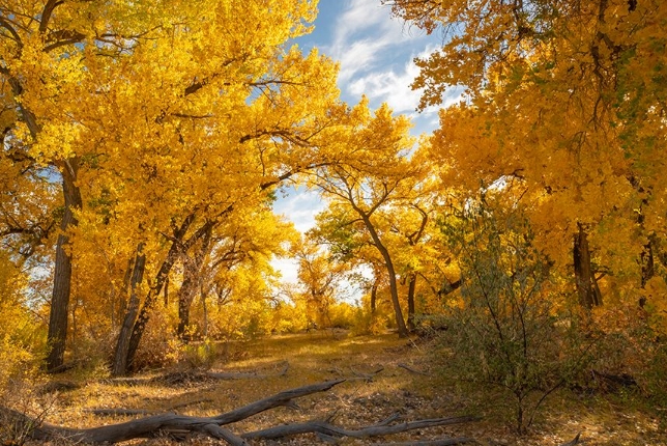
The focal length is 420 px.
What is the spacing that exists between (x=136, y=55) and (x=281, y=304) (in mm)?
13981

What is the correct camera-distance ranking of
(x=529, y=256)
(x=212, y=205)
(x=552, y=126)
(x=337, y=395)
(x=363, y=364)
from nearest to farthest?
(x=552, y=126) < (x=529, y=256) < (x=337, y=395) < (x=212, y=205) < (x=363, y=364)

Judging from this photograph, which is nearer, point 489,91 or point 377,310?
point 489,91

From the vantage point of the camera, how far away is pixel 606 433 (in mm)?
5085

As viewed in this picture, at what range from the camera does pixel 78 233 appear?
29.1 feet

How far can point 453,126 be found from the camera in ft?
36.4

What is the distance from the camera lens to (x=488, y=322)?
520cm

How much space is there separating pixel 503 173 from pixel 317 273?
13101mm

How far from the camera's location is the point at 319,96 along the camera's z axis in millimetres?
10372

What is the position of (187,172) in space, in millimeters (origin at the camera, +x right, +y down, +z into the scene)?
(-2830, -970, 8129)

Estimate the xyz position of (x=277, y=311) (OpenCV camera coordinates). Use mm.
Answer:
(-2867, 4471, 21113)

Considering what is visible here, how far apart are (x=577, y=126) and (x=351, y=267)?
51.4 feet

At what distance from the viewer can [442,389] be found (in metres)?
6.95

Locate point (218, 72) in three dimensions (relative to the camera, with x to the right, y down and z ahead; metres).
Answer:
(-2.57, -3.33, 9.40)

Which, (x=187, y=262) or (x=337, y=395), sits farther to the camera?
(x=187, y=262)

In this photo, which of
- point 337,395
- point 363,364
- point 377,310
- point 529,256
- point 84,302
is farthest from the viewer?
point 377,310

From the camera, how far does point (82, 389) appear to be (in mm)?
7628

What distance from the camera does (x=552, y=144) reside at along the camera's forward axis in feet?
14.0

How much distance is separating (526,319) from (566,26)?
3154 millimetres

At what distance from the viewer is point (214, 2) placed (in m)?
9.26

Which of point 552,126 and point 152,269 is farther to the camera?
point 152,269

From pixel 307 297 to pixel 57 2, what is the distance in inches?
605

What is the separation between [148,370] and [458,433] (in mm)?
7710
